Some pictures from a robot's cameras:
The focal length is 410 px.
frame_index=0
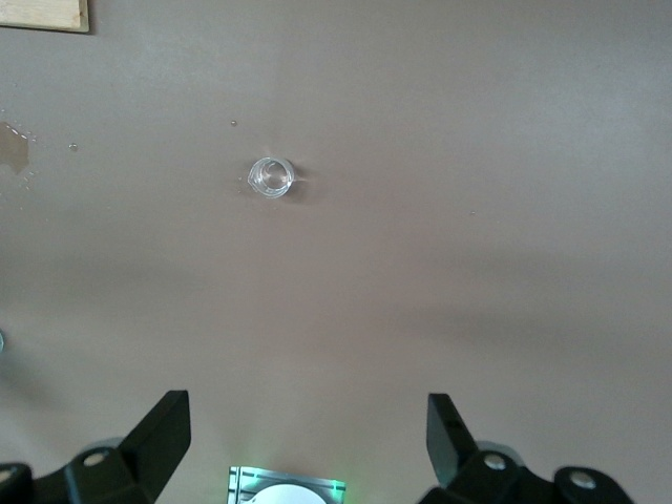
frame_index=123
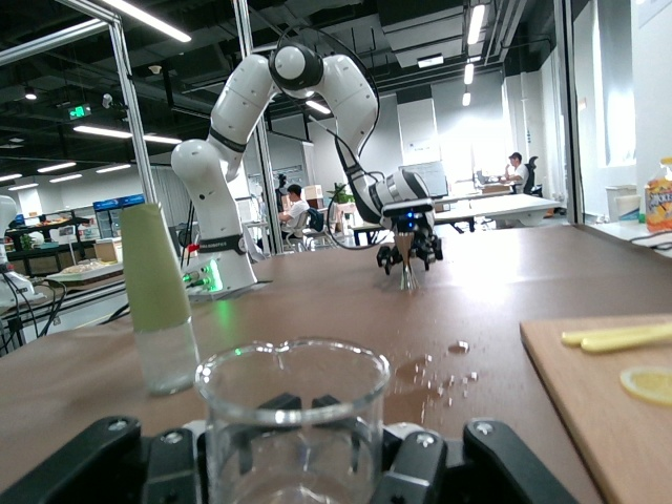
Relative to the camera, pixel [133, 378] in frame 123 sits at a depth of 56.6cm.
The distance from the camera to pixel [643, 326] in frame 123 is 46.4cm.
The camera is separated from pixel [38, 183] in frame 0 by 55.8cm.
